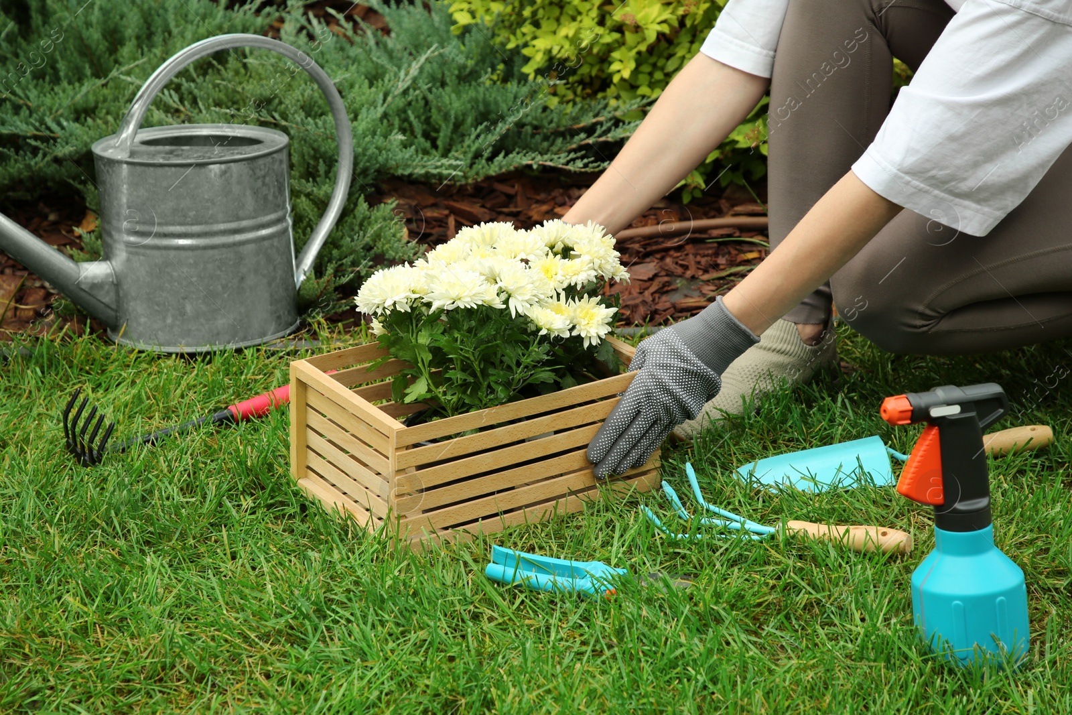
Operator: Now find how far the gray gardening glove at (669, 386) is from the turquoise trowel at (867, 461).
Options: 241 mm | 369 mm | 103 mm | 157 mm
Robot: 241 mm
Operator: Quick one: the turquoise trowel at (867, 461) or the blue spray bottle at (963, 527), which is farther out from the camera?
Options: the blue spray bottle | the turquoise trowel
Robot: the turquoise trowel
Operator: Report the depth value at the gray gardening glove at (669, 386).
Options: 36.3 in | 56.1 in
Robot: 56.1 in
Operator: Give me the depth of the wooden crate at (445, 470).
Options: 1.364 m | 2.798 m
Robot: 1.364 m
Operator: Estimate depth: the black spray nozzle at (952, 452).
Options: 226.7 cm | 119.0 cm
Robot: 119.0 cm
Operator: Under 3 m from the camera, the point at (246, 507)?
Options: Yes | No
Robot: Yes
